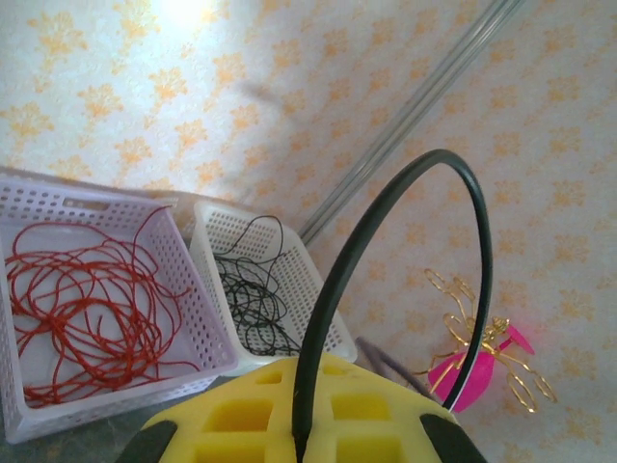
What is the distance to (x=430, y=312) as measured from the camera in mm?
772

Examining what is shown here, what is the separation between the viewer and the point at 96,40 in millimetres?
464

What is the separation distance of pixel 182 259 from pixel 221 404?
0.580m

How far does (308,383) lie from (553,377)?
73.1 centimetres

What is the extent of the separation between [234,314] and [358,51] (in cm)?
51.8

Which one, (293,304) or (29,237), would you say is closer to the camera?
(29,237)

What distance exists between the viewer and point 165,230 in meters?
0.658

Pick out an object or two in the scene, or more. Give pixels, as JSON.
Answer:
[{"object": "black cable", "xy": [386, 207]}]

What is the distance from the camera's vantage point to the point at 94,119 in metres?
0.532

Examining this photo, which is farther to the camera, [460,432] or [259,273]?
[259,273]

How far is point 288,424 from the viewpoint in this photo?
0.061m

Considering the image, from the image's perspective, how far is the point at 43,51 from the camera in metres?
0.446

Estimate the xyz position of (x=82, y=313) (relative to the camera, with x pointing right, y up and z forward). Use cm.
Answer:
(-30.4, -11.2, 51.6)

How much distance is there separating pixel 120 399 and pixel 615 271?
2.349 feet

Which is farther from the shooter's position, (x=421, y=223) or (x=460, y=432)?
(x=421, y=223)

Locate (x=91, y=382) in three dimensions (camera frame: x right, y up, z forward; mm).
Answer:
(-255, -180, 450)

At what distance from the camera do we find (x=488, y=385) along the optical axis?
26.16 inches

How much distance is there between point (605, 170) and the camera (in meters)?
0.609
